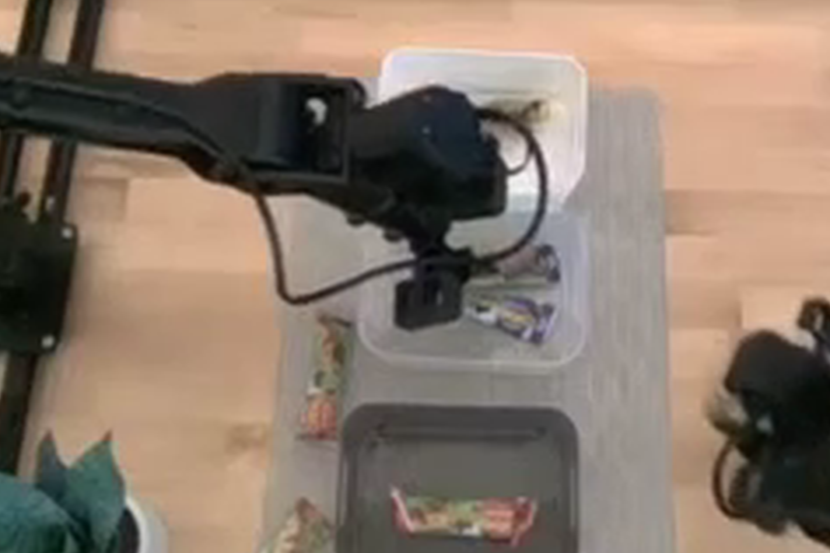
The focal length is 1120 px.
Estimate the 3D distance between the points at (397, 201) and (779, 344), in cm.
29.9
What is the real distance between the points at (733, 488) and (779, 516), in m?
0.039
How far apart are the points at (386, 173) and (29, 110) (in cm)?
22.6
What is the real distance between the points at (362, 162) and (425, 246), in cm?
12.1
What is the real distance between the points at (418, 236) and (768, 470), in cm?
31.0
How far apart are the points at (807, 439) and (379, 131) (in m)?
0.392
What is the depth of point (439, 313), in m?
0.804
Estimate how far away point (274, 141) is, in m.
0.717
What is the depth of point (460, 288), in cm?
81.6
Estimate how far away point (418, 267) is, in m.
0.826
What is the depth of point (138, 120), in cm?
69.7
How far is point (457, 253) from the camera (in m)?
0.841
